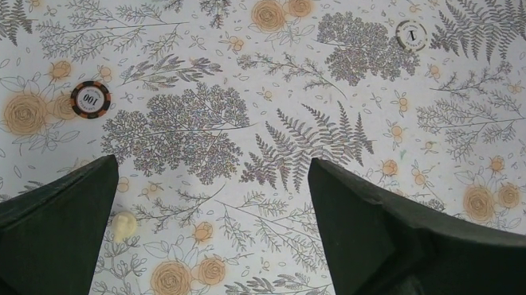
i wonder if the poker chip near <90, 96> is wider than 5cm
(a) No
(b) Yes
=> (a)
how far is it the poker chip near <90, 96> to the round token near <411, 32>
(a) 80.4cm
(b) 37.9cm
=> (b)
